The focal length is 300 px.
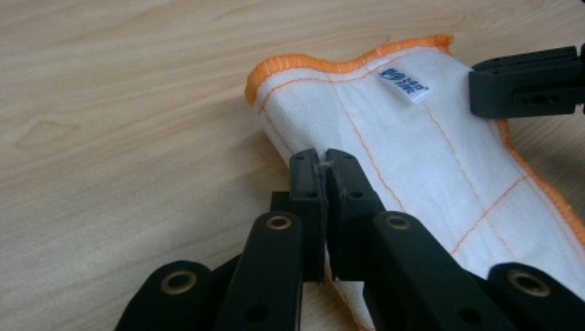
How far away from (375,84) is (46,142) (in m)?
0.138

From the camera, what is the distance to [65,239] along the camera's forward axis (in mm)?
102

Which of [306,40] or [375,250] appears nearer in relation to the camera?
[375,250]

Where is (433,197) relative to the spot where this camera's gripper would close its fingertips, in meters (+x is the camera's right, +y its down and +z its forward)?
(0.046, 0.006, 0.005)

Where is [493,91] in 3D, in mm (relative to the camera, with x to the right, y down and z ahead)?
(87, -32, 127)

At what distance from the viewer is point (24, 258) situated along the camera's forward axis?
97 mm

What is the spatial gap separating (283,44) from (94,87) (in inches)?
3.96

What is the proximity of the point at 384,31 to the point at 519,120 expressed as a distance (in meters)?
0.107

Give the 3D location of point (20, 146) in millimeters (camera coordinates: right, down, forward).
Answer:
(-104, -7, 113)

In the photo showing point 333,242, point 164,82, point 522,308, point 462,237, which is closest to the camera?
point 522,308

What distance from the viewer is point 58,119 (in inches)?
4.81

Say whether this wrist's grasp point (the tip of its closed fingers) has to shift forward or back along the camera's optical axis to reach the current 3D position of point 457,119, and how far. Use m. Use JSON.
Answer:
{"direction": "forward", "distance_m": 0.025}

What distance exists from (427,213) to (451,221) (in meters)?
0.013

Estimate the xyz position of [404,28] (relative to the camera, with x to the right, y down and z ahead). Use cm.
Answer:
(8.2, -9.9, 21.4)

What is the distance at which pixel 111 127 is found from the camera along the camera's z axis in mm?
126

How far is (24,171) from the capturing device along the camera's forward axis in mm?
109

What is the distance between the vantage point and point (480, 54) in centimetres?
22.1

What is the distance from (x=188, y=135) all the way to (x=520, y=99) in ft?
0.466

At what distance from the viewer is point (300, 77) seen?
103mm

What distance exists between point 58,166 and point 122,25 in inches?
3.31

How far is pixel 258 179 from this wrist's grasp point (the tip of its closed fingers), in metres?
0.030

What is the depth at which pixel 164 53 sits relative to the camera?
0.498 feet

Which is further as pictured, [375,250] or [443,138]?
[443,138]

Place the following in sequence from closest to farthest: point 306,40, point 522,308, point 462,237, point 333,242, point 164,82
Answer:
point 522,308, point 333,242, point 462,237, point 164,82, point 306,40

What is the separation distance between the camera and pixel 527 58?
12.4 centimetres

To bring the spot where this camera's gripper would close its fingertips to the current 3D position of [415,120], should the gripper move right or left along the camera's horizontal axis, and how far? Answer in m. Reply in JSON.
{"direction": "right", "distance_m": 0.043}

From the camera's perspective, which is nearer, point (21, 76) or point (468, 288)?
point (468, 288)
